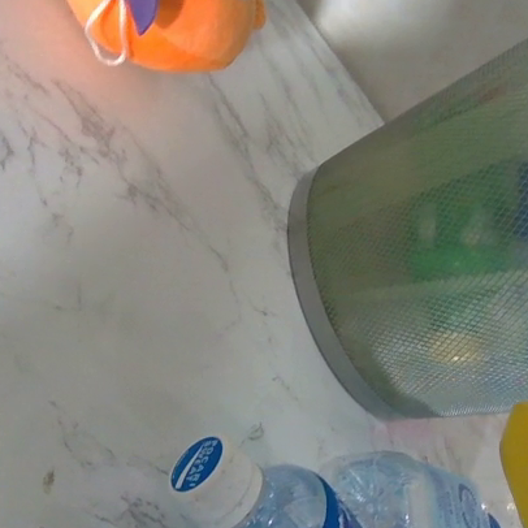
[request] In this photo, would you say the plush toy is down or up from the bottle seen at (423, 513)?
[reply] Up.
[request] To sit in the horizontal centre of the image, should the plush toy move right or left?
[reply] Right.
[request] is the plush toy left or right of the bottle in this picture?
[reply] Left.
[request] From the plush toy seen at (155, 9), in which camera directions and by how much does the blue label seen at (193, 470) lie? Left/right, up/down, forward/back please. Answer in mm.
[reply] Right: 16 millimeters; down: 176 millimeters; back: 8 millimeters.
